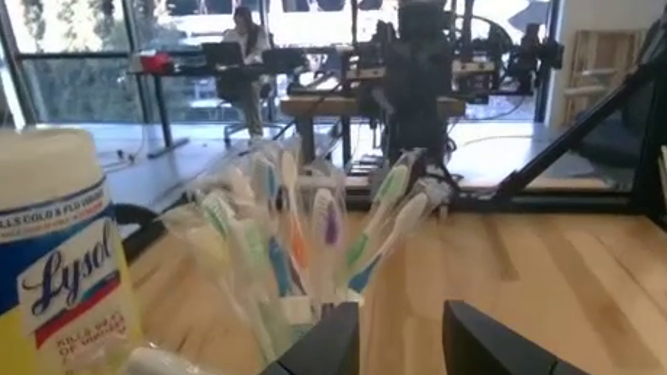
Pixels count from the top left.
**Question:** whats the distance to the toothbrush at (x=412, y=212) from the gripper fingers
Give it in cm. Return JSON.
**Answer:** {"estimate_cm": 23.7}

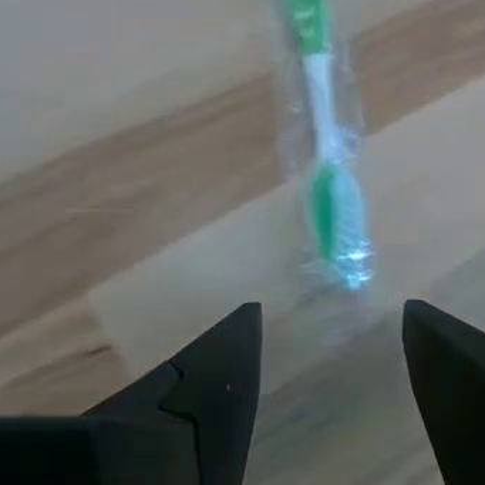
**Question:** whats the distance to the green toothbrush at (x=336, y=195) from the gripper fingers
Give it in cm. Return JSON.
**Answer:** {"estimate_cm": 3.4}

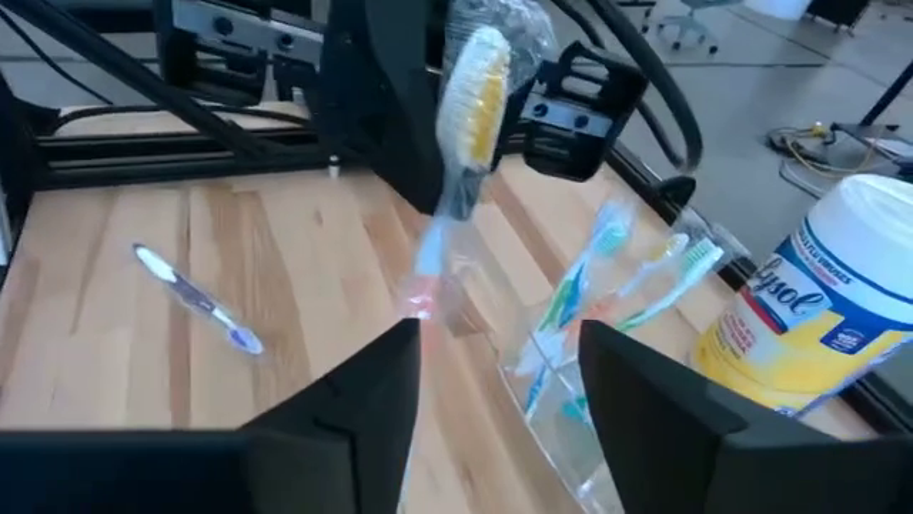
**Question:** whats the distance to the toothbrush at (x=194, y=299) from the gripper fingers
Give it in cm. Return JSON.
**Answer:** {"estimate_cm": 39.2}

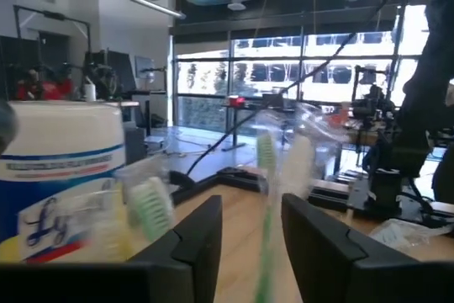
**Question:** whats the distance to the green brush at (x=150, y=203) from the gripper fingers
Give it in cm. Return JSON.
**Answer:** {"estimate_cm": 4.9}

